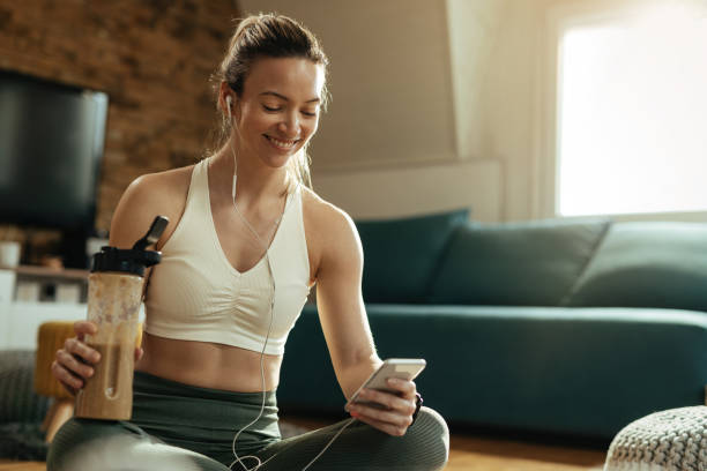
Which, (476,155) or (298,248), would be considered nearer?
(298,248)

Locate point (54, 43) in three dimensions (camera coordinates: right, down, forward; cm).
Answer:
(-168, -108, 450)

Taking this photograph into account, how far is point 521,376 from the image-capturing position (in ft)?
9.12

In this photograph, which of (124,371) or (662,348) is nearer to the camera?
(124,371)

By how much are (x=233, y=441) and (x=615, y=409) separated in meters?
1.70

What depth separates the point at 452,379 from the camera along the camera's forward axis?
2934mm

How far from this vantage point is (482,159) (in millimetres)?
4281

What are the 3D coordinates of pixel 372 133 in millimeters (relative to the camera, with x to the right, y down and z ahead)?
(109, -585, 4574)

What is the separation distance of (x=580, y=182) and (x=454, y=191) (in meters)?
0.66

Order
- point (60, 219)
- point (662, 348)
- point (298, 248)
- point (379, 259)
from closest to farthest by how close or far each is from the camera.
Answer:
point (298, 248) < point (662, 348) < point (379, 259) < point (60, 219)

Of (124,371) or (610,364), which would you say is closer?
(124,371)

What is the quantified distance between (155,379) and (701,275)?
2305 mm

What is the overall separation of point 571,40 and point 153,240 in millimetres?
3596

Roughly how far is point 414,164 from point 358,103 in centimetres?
47

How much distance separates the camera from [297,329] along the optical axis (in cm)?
336

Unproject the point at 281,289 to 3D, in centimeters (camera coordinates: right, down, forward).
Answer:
(-12, 9, 131)

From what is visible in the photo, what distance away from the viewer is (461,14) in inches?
161

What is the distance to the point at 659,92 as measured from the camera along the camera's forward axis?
12.8 ft

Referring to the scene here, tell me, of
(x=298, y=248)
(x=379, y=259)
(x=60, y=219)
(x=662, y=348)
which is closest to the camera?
(x=298, y=248)

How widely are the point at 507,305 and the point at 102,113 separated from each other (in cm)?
268

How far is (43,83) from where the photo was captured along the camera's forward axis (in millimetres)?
4422

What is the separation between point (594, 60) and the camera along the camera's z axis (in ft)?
13.5

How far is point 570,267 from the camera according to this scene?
130 inches
